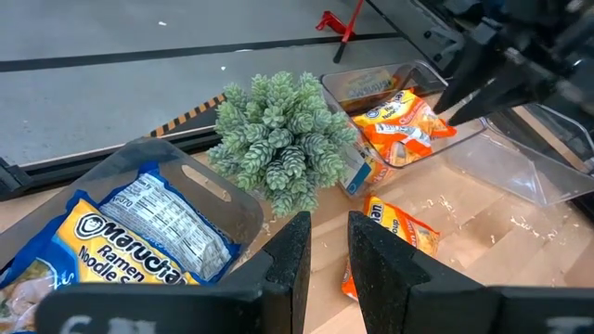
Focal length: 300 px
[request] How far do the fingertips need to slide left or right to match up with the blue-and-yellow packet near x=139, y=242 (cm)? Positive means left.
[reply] 13.7
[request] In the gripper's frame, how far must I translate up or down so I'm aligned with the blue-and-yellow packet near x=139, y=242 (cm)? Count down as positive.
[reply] 7.8
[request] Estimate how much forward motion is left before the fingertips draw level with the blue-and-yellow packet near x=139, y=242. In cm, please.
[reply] 10.4
